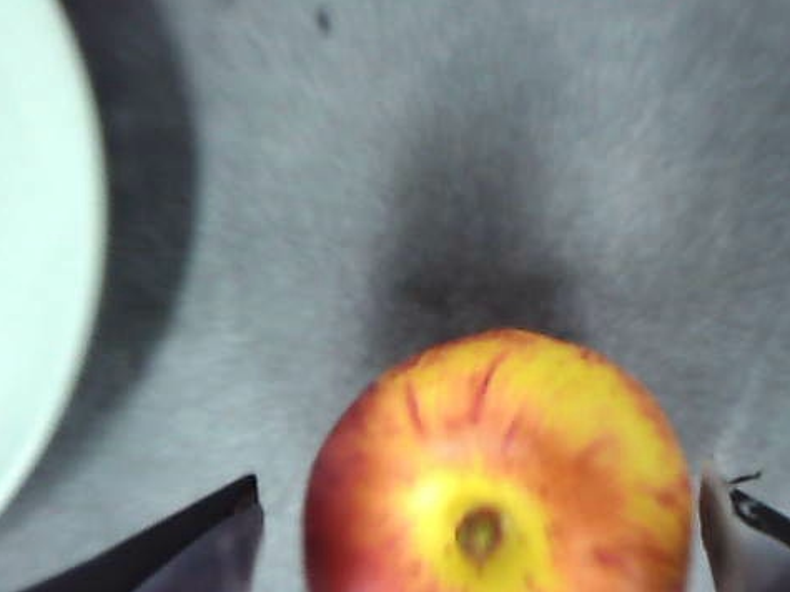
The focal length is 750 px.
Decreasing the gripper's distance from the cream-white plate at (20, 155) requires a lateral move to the left.
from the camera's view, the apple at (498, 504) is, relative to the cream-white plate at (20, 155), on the right.
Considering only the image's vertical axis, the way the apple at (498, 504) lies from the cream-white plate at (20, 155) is down.
